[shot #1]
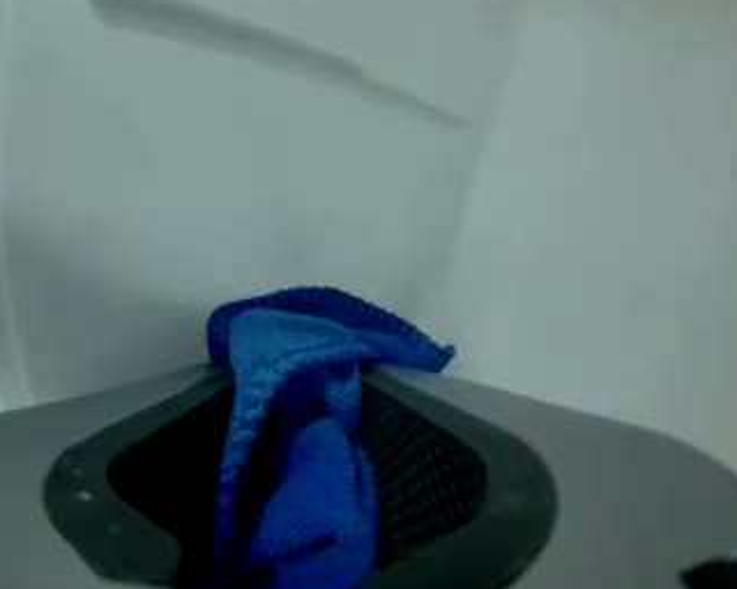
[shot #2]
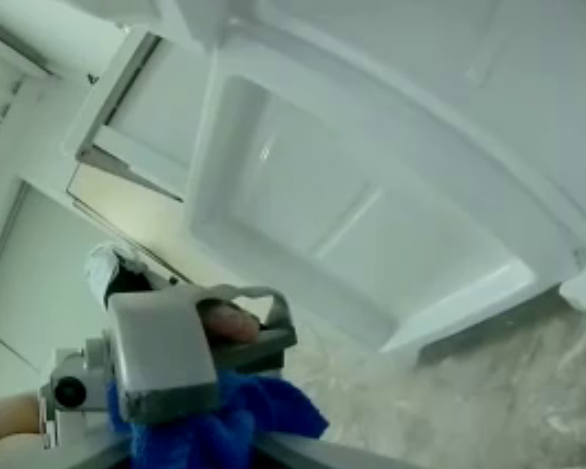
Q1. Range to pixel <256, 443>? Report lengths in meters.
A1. around 0.086m

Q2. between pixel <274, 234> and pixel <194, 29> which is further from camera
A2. pixel <274, 234>

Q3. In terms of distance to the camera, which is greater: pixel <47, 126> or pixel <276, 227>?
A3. pixel <47, 126>

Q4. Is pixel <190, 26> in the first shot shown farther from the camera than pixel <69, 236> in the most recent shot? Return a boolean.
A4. false

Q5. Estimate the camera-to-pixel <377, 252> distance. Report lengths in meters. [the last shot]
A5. around 0.380m

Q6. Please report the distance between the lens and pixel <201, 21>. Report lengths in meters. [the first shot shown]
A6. around 0.053m

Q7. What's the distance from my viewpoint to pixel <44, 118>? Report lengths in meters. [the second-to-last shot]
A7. around 0.045m

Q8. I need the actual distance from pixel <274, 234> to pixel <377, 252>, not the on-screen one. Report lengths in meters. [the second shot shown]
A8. around 0.131m

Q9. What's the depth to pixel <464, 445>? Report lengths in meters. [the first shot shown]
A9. around 0.072m

